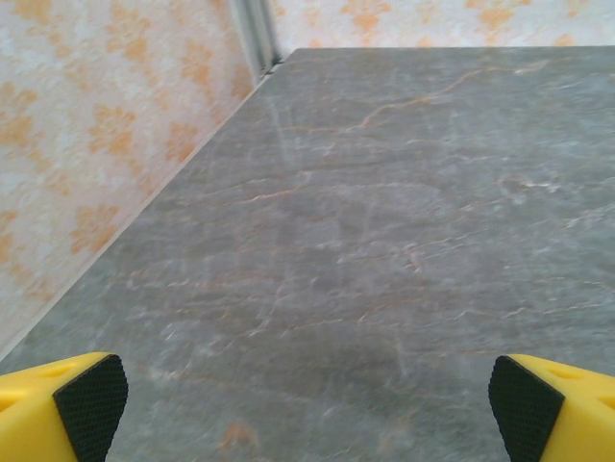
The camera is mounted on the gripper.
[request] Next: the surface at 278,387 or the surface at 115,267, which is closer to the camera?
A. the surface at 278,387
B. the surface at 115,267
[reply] A
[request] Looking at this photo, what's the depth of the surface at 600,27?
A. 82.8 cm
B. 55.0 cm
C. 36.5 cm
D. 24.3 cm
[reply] C
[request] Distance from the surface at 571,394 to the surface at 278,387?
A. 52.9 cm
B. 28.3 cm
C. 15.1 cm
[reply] C
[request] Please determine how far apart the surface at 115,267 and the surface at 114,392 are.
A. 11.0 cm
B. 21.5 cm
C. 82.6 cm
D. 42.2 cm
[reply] B
